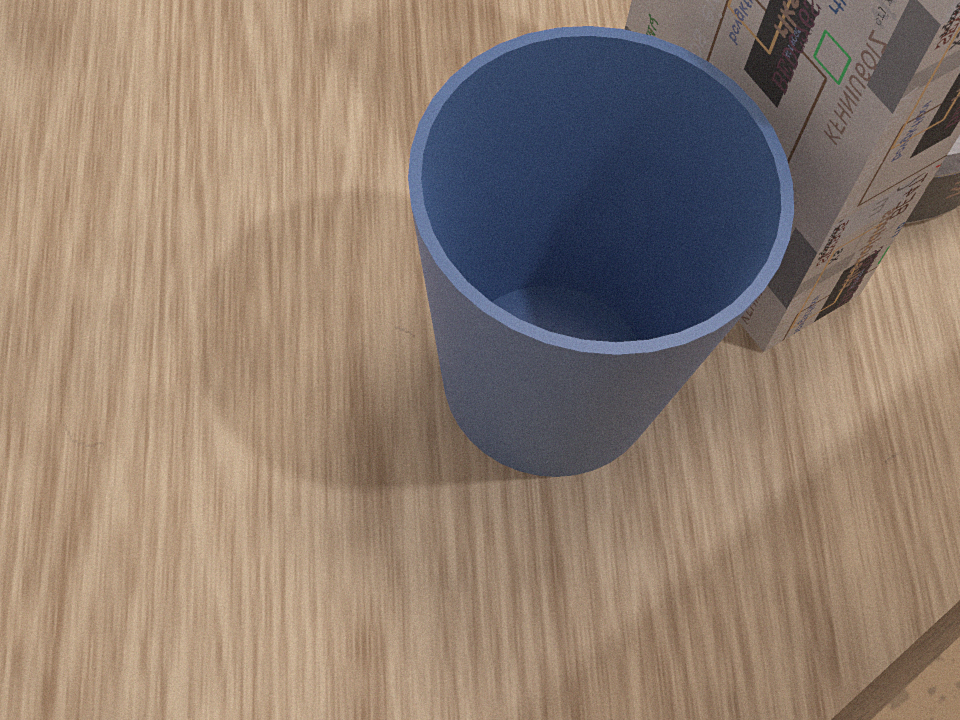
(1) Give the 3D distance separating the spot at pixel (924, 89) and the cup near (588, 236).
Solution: 12cm
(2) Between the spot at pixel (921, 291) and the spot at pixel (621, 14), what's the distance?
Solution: 14cm
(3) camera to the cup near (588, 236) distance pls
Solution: 43cm
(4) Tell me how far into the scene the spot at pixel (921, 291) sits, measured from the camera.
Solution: 46cm
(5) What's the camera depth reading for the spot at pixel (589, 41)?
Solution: 36cm
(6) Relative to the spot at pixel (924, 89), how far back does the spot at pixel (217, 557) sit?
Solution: 7cm
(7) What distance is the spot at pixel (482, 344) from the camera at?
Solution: 35cm
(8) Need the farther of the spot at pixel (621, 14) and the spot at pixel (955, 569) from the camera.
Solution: The spot at pixel (621, 14)
